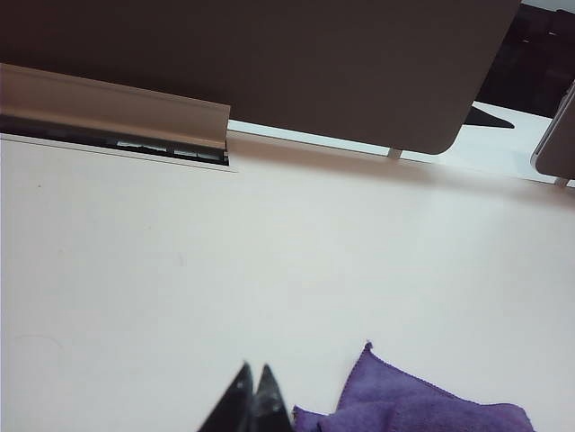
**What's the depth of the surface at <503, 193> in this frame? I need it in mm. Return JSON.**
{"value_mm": 739}

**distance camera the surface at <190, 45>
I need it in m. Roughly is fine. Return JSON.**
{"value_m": 0.57}

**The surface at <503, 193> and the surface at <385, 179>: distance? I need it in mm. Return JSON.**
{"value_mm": 243}

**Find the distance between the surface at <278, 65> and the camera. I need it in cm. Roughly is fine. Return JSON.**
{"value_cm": 61}

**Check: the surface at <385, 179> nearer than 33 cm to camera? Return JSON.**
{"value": false}

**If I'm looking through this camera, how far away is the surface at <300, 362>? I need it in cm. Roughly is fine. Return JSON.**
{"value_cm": 31}

